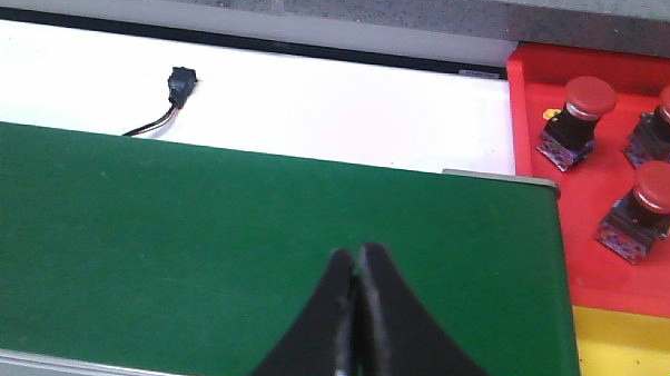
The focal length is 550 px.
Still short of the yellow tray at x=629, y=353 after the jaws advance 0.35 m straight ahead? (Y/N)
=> N
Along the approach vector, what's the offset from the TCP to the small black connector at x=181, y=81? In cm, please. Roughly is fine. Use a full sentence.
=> Along the tool axis, the small black connector at x=181, y=81 sits beyond the tool tip by 38 cm.
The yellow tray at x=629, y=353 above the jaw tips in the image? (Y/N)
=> N.
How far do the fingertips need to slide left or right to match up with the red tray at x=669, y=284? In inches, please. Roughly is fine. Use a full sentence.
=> Measured left/right from the fingertips, the red tray at x=669, y=284 sits 9 in right.
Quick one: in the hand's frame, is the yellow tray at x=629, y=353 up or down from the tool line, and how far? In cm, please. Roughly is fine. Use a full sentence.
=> In the end effector's frame, the vertical correction needed to align with the yellow tray at x=629, y=353 is 19 cm down.
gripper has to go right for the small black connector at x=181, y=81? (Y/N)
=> N
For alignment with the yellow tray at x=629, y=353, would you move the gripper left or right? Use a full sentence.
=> Aligning the TCP with the yellow tray at x=629, y=353 requires a shift to the right.
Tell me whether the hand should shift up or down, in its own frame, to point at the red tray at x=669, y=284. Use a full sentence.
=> In gripper coordinates, the vertical direction toward the red tray at x=669, y=284 is down.
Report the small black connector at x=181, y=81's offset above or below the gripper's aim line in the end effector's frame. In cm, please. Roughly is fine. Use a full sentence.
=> The up/down offset of the small black connector at x=181, y=81 from the tool axis, in the tool frame, is 5 cm down.
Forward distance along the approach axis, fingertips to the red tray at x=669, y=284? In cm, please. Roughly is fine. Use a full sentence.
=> The approach depth from the fingertips to the red tray at x=669, y=284 is about 24 cm.
